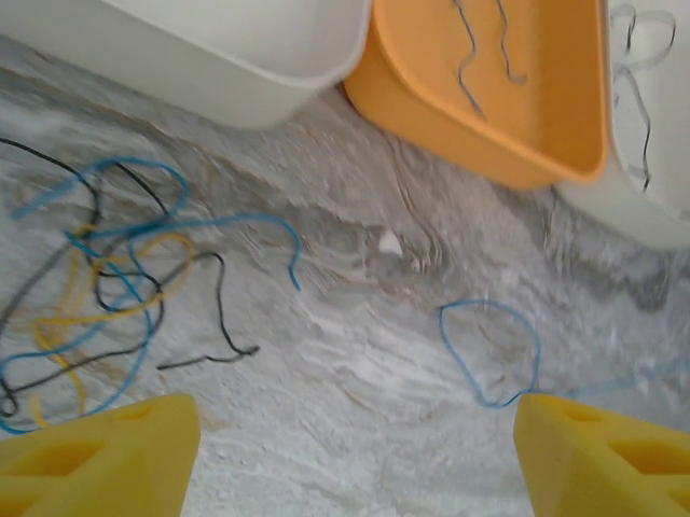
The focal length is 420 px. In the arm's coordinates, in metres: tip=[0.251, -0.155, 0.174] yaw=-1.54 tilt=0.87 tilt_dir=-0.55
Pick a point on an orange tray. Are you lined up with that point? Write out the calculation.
Orange tray: pixel (540, 135)
Where the gripper would land if lowered straight down: (193, 387)
Error right in the picture ~ 0.297 m
Error up in the picture ~ 0.227 m
Picture right, in the arm's axes = (cos(yaw), sin(yaw)) = (cos(-1.54), sin(-1.54)) = (0.031, -1.000)
Picture up, in the arm's axes = (-sin(yaw), cos(yaw)) = (1.000, 0.031)
Move = error right * picture right + error up * picture up = 0.297 * (0.031, -1.000) + 0.227 * (1.000, 0.031) = (0.236, -0.290) m
Target = tip + move = (0.251, -0.155) + (0.236, -0.290) = (0.487, -0.445) m
Length of the move = sqrt(0.236**2 + (-0.290)**2) = 0.374 m
Lined up (within 0.02 m)? 0.374 >= 0.02, so no
